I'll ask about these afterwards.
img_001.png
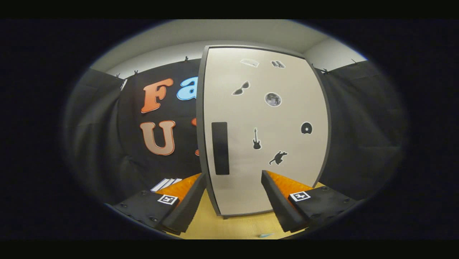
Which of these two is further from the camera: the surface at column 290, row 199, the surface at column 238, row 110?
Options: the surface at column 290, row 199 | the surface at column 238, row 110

the surface at column 238, row 110

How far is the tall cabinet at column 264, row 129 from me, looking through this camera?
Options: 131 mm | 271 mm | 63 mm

271 mm

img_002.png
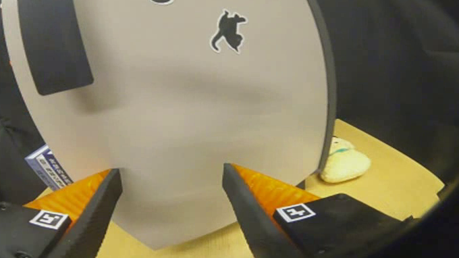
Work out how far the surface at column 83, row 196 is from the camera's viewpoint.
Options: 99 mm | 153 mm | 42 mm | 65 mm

99 mm

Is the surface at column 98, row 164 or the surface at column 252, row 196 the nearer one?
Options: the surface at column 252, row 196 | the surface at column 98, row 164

the surface at column 252, row 196

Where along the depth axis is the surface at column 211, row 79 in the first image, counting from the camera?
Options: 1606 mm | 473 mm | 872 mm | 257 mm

257 mm

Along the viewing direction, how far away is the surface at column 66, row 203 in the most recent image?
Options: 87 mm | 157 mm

87 mm

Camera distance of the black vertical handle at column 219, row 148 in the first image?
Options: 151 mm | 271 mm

271 mm

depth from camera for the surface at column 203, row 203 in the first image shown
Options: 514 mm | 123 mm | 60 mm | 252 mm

514 mm

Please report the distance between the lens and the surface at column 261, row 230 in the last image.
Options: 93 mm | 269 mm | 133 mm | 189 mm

93 mm

